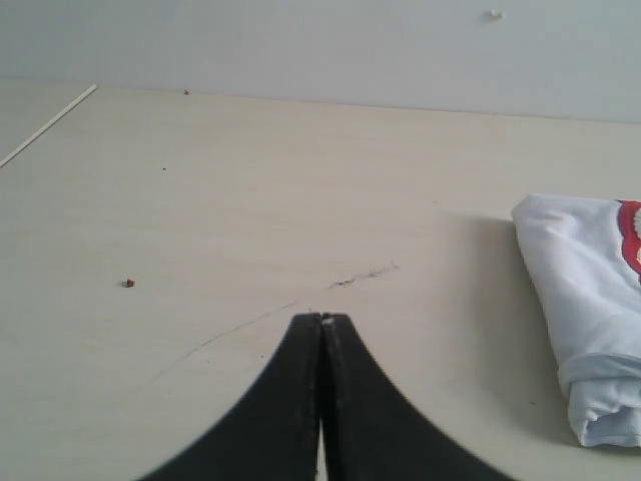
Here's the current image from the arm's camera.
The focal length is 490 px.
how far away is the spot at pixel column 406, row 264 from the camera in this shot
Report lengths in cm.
40.8 cm from the camera.
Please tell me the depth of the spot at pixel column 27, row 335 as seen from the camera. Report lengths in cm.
It's about 33.4 cm away.
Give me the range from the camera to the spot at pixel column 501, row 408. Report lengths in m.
About 0.301 m.
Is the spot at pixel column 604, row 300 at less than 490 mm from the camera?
yes
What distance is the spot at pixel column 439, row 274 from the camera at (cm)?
40.0 cm or so.
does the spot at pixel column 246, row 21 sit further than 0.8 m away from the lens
no
